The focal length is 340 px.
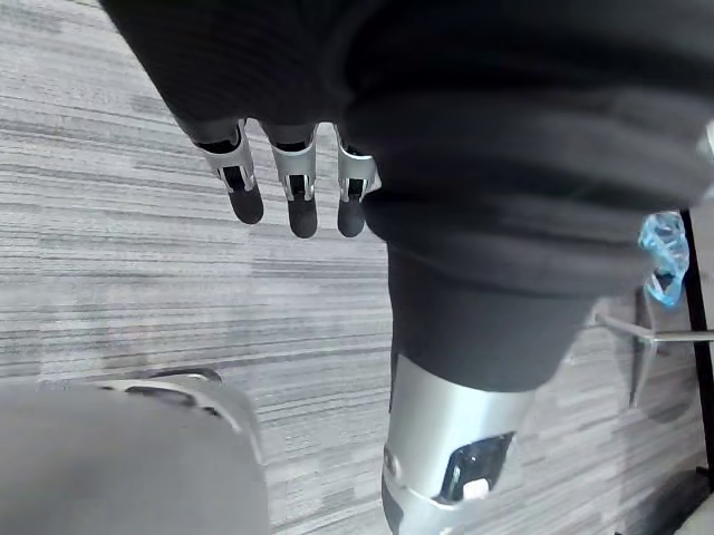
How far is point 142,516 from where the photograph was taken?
0.156m

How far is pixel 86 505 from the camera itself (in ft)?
0.475

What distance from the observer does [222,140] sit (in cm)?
11.7

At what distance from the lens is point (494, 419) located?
0.268 feet

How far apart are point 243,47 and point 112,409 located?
20.7 cm

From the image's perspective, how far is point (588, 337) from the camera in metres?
1.067

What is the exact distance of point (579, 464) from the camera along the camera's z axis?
96.8cm

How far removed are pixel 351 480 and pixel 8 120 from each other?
0.765 meters

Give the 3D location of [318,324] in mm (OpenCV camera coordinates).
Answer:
(-88, 87, 628)

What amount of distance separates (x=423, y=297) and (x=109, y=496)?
0.178m

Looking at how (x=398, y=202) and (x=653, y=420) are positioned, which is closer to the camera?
(x=398, y=202)

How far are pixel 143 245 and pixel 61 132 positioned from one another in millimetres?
186

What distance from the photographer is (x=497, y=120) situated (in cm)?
4.6

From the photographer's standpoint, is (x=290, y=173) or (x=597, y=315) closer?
(x=290, y=173)

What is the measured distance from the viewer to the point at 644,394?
3.944 ft

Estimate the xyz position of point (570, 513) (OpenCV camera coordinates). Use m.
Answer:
(0.566, 0.648, 0.926)

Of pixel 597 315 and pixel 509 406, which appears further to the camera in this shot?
pixel 597 315
